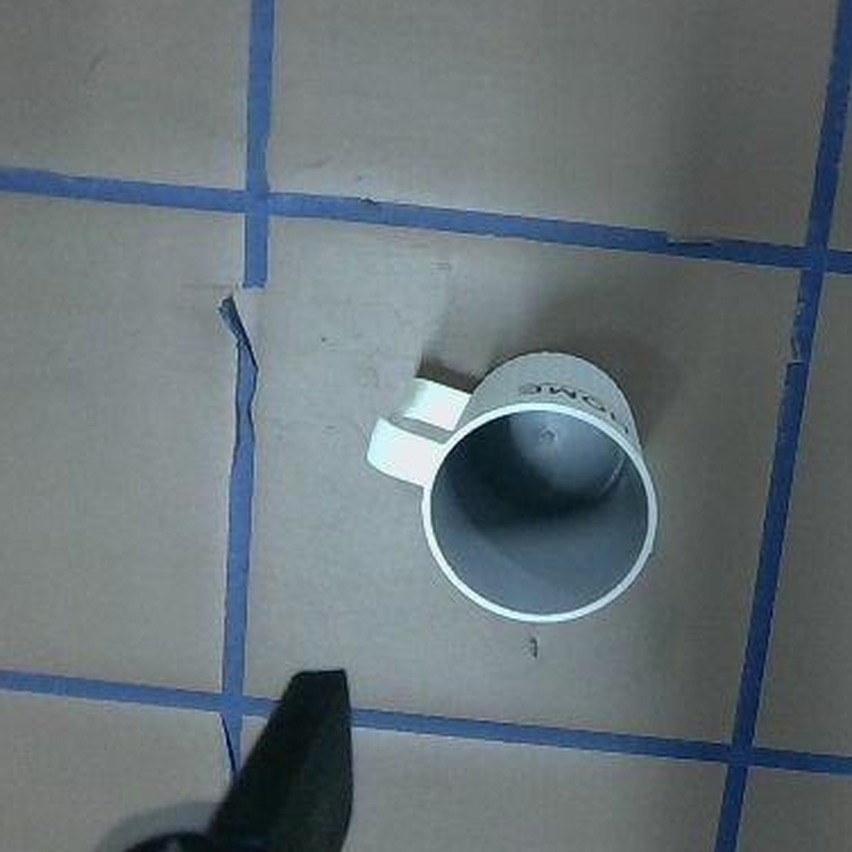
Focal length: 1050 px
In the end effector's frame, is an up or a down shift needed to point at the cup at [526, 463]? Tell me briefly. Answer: Go down.
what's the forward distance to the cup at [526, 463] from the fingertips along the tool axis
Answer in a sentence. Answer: Ignoring sideways offset, the cup at [526, 463] is ahead of the fingertips along the tool axis by 31.1 centimeters.
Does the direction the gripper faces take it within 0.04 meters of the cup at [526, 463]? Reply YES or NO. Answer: NO
